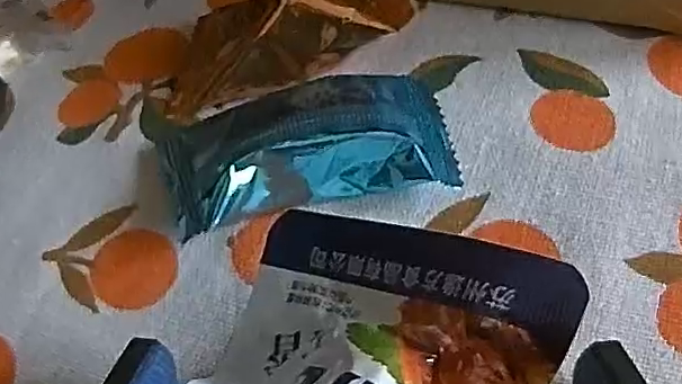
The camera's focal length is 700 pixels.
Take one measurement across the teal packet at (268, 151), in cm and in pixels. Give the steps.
Real span ≈ 6.6 cm
Opposite edges: (163, 173), (442, 117)
Span in the image = √((442 − 163)² + (173 − 117)²) = 285 px
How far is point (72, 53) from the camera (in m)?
0.197
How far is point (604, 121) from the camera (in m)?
0.161
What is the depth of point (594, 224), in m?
0.143
